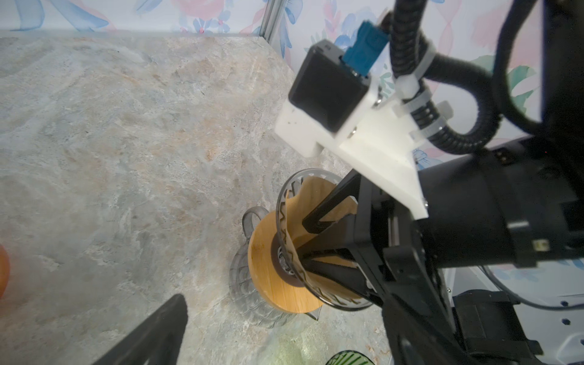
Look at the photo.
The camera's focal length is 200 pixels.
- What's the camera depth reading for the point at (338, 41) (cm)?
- From the viewpoint of this photo, the point at (338, 41) is 55.4 centimeters away.
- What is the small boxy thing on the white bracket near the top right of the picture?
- It looks like a small black camera or sensor with a blue connector plugged into it.
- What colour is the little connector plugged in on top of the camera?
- Blue
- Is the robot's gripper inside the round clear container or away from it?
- Inside it
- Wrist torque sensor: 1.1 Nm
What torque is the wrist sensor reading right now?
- The wrist torque sensor reads 1.1 Nm.
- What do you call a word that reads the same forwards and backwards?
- A palindrome
